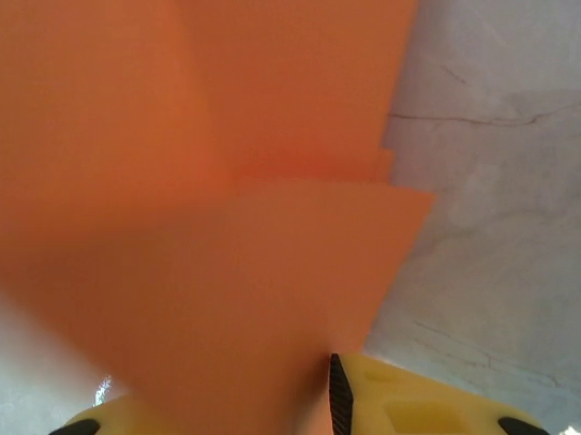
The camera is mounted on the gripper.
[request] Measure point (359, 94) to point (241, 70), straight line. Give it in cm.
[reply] 3.4
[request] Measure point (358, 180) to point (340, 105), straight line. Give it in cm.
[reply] 1.9
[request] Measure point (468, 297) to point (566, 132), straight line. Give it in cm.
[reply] 3.9
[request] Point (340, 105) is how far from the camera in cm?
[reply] 10.3
